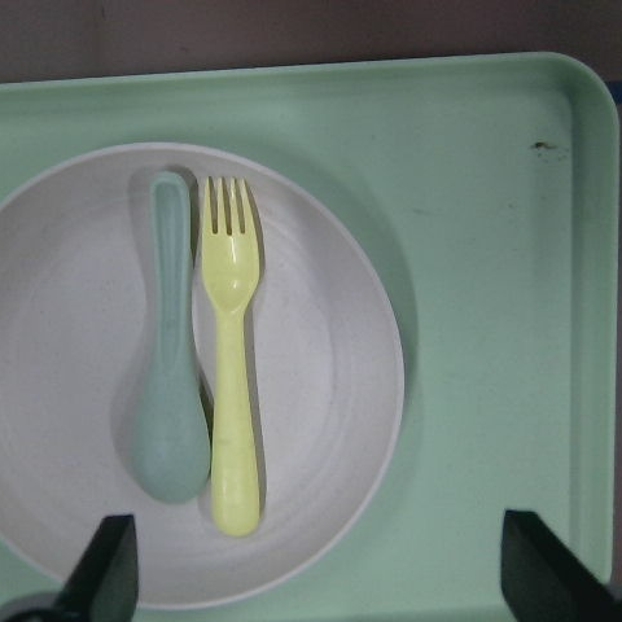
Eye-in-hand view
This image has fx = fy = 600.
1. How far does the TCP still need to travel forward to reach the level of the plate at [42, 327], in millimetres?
115 mm
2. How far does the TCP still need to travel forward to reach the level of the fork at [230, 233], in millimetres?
110 mm
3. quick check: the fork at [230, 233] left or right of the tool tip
Left
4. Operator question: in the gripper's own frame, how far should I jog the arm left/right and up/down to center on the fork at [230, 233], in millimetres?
Left: 30 mm and up: 79 mm
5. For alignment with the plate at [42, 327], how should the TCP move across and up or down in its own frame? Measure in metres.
Left: 0.115 m and up: 0.038 m
